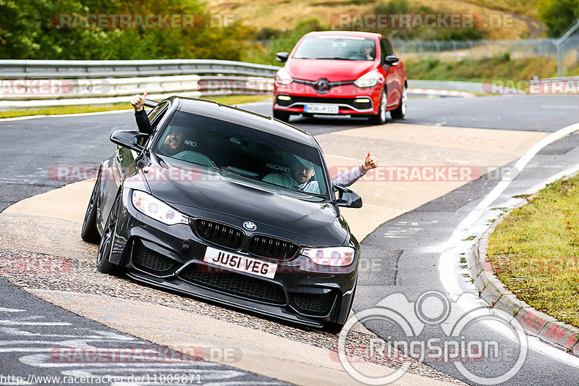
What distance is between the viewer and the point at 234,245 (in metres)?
12.8

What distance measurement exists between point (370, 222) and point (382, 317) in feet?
28.2

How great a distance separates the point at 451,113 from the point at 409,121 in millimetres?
4646

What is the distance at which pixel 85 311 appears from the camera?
11797 millimetres

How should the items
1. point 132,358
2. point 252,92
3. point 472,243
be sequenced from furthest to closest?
point 252,92
point 472,243
point 132,358

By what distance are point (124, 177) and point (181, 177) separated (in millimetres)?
712

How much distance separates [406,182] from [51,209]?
10.2m

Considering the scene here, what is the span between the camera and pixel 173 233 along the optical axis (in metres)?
12.8

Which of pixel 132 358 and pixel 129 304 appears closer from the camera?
pixel 132 358

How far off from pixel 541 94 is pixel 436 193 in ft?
146

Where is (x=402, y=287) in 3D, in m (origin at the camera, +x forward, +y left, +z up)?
(18.36, -1.22, -1.02)

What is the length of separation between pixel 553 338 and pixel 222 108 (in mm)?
3933

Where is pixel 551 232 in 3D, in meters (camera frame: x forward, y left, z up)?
(22.62, -3.46, -0.52)

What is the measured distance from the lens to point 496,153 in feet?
114

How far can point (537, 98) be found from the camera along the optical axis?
205ft

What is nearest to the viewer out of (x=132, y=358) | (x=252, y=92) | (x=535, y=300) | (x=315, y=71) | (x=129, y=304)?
(x=132, y=358)

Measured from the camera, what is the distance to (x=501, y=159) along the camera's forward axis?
3387 cm

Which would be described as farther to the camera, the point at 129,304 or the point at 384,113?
the point at 384,113

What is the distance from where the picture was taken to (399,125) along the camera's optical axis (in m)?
41.6

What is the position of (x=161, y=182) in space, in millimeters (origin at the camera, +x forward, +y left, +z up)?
(13609, 1017, 81)

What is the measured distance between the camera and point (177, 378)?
370 inches

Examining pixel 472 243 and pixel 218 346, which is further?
pixel 472 243

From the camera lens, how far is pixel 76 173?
26.1 meters
